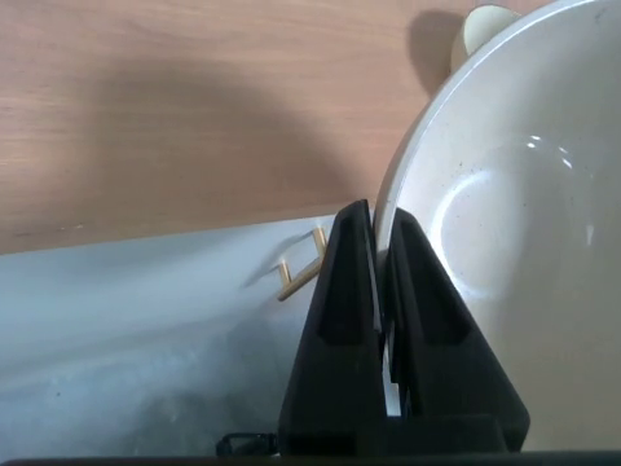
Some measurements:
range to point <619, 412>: 0.135 m
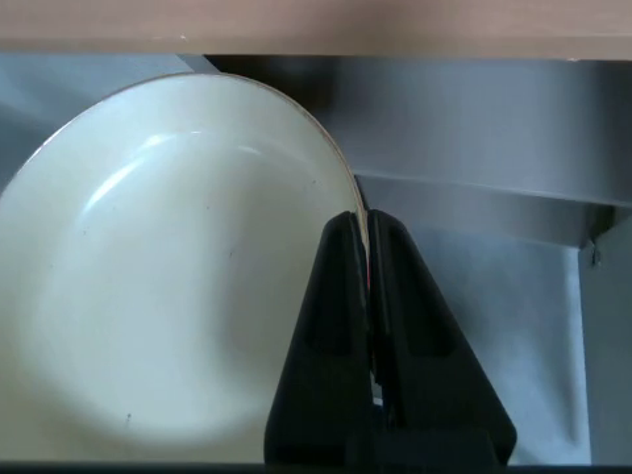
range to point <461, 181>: 0.545 m
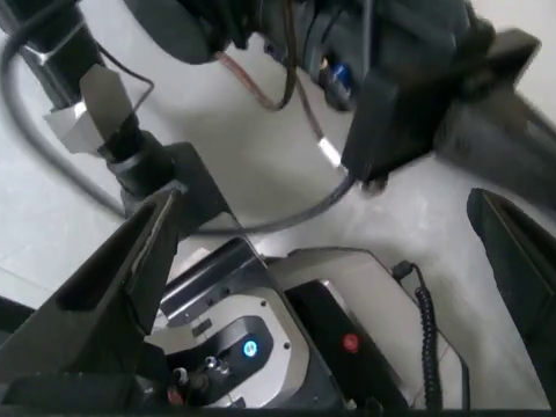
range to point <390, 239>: 0.950 m
